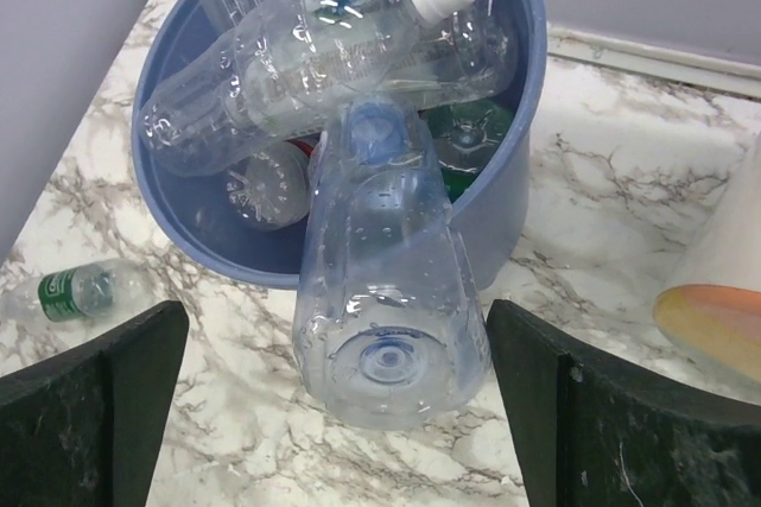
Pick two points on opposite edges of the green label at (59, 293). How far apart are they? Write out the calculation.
True size ≈ 5.7 cm
Opposite edges: (55, 273), (65, 319)
Size in the image = √((65 − 55)² + (319 − 273)²) = 47 px
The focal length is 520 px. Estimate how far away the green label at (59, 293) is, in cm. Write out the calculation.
Depth = focal length × true size ÷ size in the image = 520 × 5.7 ÷ 47 = 63.1 cm
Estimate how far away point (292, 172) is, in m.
0.356
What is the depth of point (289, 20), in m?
0.264
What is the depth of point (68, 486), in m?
0.088
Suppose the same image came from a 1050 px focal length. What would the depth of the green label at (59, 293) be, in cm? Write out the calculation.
Depth = focal length × true size ÷ size in the image = 1050 × 5.7 ÷ 47 = 127.3 cm
